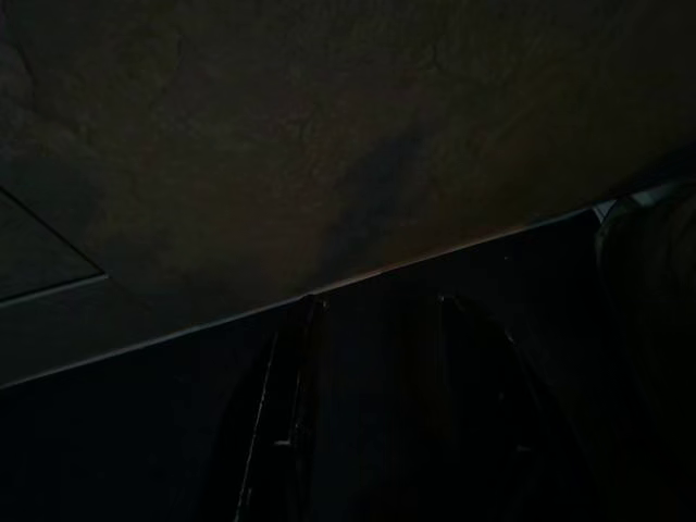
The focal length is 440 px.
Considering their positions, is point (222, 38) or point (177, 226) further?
point (177, 226)

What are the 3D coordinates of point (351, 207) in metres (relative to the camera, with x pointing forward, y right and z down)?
(0.548, 0.001, -0.062)

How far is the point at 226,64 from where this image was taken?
31.0 centimetres

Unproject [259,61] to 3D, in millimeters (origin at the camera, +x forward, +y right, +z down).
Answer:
(317, -65, -140)

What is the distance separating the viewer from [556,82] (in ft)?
1.47

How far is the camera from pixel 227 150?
38.8 cm

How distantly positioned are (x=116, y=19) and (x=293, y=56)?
0.373ft

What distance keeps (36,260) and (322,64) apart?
1.117ft

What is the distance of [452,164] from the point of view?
20.80 inches

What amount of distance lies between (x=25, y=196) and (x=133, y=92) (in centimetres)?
14.0

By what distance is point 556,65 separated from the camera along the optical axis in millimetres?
426

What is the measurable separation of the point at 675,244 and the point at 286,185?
54.2cm

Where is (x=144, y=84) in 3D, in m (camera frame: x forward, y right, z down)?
(0.302, -0.140, -0.118)

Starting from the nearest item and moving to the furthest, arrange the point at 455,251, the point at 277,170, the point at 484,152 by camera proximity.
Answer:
1. the point at 277,170
2. the point at 484,152
3. the point at 455,251

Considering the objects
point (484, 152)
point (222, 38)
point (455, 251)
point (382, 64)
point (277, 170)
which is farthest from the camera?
point (455, 251)

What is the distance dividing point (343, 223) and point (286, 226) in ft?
0.26

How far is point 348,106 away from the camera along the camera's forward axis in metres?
0.39

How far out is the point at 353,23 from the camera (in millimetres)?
313

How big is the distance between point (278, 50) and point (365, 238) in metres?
0.37

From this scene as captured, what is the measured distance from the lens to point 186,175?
40.0 centimetres

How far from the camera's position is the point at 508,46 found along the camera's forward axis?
1.255ft

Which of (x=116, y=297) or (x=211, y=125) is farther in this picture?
(x=116, y=297)

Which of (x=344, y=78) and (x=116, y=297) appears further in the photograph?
(x=116, y=297)
